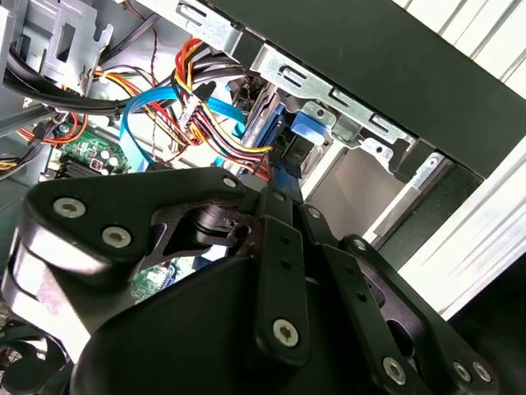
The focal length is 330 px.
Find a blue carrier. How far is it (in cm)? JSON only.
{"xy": [303, 136], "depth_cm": 16.0}
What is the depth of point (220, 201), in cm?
10.6
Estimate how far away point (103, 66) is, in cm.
28.7
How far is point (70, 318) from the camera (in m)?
0.064
